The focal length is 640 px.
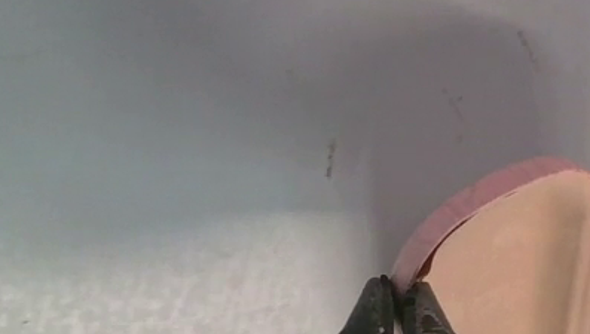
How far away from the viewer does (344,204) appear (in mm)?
168

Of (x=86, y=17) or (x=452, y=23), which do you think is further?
(x=452, y=23)

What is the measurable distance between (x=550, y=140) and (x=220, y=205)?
105 mm

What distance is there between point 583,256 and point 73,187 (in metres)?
0.12

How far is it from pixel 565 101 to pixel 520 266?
0.06 m

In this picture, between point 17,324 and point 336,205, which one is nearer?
point 17,324

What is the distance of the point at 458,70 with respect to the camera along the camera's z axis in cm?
17.0

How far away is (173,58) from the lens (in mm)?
141

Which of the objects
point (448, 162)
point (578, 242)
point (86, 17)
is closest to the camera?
point (86, 17)

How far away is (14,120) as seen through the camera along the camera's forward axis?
0.13 meters

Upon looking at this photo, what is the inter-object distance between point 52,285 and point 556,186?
0.379 ft

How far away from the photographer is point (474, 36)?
0.17 meters

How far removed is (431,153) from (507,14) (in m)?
0.04

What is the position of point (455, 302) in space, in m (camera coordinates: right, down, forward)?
(0.039, 0.033, 0.150)

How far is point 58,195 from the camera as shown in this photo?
0.14 metres

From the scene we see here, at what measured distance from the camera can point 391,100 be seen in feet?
0.54

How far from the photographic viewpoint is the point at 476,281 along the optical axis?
0.15 meters

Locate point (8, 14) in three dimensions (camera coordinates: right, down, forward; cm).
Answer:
(-5.0, -2.7, 12.7)

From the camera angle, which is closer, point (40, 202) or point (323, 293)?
point (40, 202)

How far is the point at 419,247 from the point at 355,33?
2.10 inches

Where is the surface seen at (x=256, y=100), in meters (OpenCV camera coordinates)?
(-0.008, -0.015, 0.150)

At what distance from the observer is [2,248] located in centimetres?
13.9

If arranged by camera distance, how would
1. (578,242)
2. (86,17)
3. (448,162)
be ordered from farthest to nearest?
(448,162)
(578,242)
(86,17)
